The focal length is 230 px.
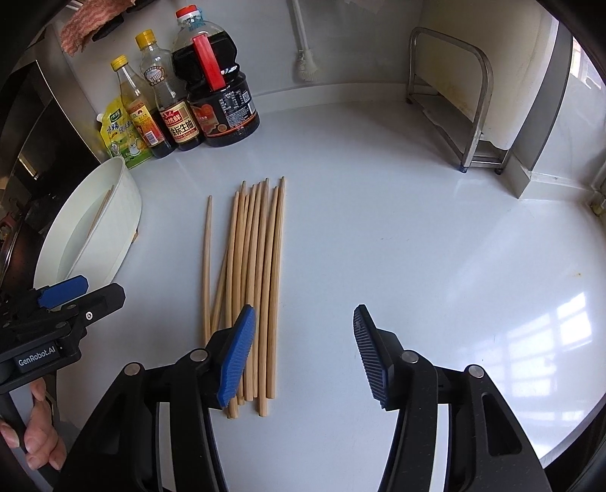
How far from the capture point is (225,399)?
6.5 cm

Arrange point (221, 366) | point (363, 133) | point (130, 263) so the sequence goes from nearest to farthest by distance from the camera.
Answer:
point (221, 366) → point (130, 263) → point (363, 133)

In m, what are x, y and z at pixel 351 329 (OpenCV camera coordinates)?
(0.038, 0.058, 0.178)

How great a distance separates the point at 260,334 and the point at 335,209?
0.475 feet

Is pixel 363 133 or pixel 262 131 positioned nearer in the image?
pixel 363 133

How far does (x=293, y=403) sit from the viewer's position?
6.11 inches

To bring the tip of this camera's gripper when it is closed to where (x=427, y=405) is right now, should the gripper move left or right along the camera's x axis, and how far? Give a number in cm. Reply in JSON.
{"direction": "right", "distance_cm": 3.5}

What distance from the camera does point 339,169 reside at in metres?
0.269

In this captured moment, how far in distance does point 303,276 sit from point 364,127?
0.257 meters

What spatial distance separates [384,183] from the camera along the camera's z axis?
0.247 meters

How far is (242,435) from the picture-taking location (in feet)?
0.475

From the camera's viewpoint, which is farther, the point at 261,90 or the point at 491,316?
the point at 261,90

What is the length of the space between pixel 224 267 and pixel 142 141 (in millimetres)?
405

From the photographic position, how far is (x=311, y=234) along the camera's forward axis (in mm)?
228

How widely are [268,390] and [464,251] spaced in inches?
8.68

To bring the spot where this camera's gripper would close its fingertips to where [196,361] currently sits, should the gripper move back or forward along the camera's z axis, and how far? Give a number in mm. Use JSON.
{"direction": "back", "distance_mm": 58}

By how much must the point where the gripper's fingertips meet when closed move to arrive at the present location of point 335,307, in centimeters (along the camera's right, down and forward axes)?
(2.5, 0.5, 6.0)

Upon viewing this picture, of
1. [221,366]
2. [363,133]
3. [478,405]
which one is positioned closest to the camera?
[478,405]

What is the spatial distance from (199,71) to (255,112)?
12.6 centimetres

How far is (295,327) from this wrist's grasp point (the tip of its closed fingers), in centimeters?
6.1

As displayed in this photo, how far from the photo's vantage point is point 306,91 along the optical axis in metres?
0.345

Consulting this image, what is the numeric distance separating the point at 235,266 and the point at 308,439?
16.8cm

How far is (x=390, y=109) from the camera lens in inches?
13.13

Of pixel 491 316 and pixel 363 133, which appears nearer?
pixel 491 316

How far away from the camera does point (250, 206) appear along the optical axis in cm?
25.3

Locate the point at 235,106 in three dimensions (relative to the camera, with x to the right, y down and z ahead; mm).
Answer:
(-106, -230, 288)

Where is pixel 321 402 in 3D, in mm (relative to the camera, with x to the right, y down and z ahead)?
(13, 110, 153)
